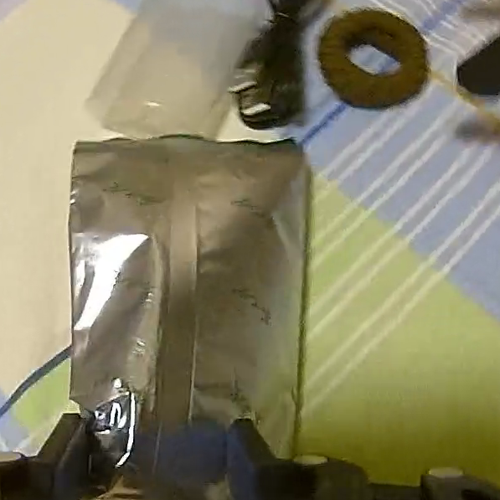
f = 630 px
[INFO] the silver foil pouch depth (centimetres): 17.5
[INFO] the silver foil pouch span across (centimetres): 6.8
